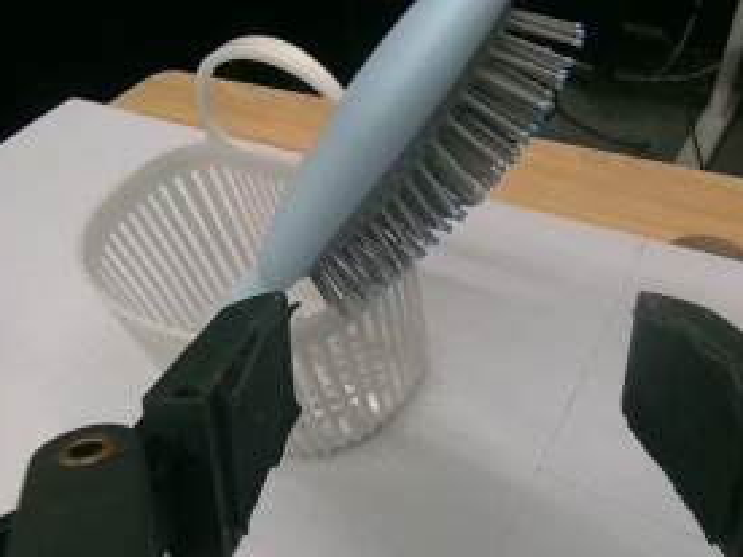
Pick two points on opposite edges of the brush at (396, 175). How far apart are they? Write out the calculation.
Real size ≈ 4.0 cm
Edges: (326, 123), (457, 221)
Apparent size = √((457 - 326)² + (221 - 123)²) = 164 px
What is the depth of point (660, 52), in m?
1.63
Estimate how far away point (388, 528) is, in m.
0.23
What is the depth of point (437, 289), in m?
0.31
